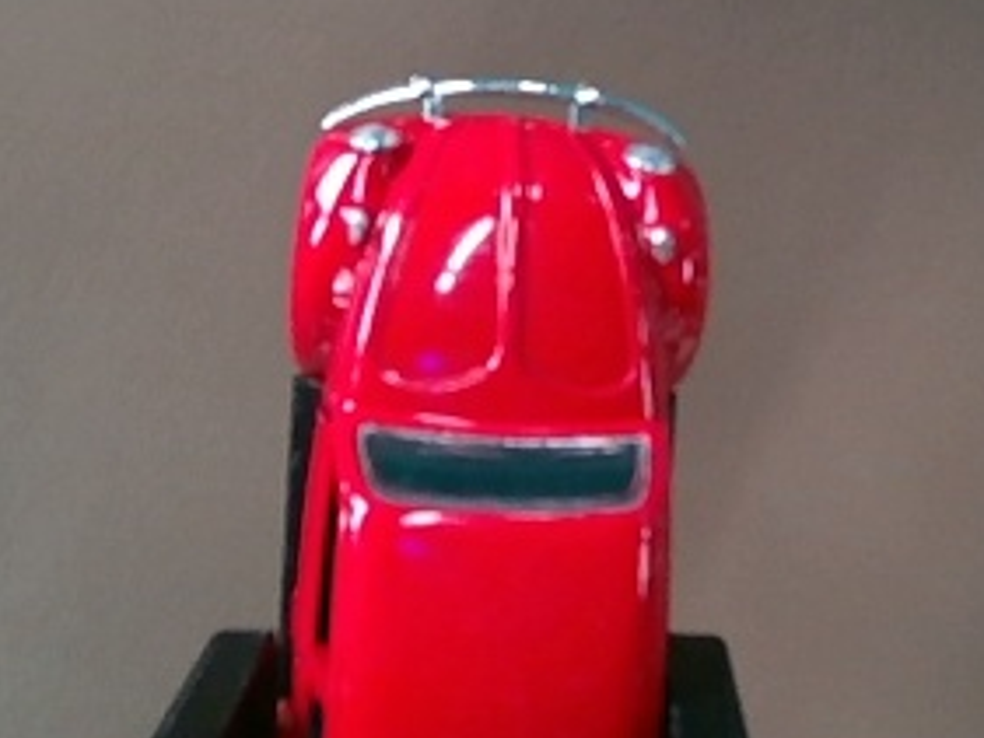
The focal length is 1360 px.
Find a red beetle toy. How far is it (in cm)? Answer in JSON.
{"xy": [502, 236], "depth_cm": 13.5}
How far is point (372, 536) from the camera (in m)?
0.132
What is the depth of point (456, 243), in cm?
13.5
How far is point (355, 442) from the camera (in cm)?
13.4
